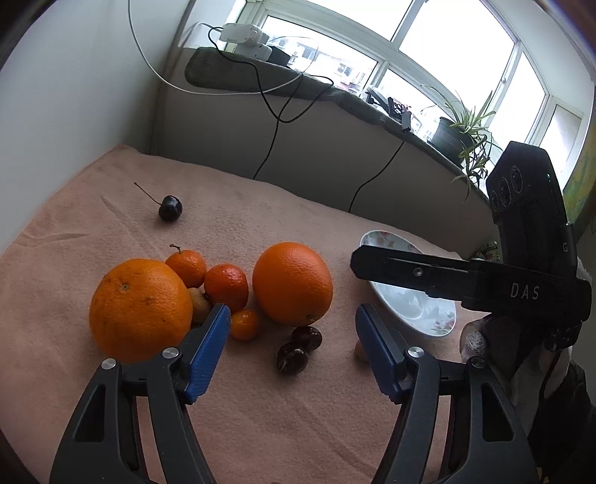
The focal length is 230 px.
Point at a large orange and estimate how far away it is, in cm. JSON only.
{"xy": [292, 285], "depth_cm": 16.1}
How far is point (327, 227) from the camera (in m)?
0.333
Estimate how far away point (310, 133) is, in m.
0.427
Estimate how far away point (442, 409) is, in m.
0.164
